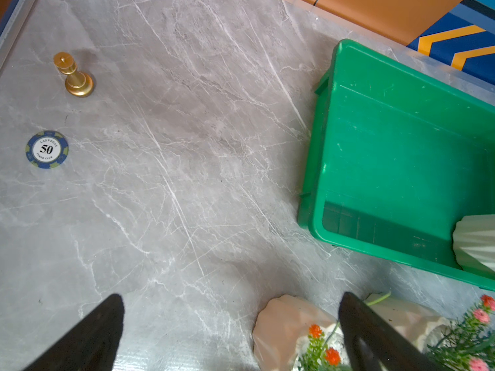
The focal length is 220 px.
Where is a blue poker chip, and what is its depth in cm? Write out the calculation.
Position in the image: (46, 147)
Endpoints: (47, 130), (47, 168)
Size in the image = 168 - 130 = 38 px
Actual size ~ 4.1 cm
Distance = focal length * actual size / size in the image = 220 * 4.1 / 38 = 23.7 cm
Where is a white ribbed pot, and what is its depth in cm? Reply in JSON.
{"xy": [494, 240], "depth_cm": 29.9}
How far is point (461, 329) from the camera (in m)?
0.21
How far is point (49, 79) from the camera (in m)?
0.26
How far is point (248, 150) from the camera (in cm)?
30.0
